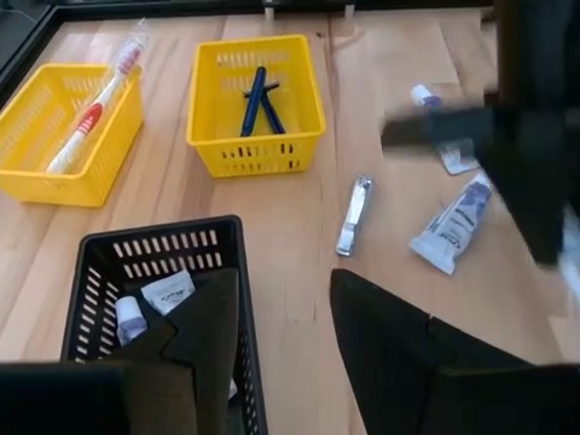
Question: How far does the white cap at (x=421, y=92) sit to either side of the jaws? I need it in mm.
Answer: Right: 158 mm.

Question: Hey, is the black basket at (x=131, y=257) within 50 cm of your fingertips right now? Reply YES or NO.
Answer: YES.

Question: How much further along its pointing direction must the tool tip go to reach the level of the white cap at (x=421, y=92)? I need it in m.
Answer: Approximately 0.311 m.

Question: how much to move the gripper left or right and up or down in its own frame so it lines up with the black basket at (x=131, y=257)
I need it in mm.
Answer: Left: 98 mm, down: 67 mm.

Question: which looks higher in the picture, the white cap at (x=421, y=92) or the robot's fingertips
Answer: The white cap at (x=421, y=92).

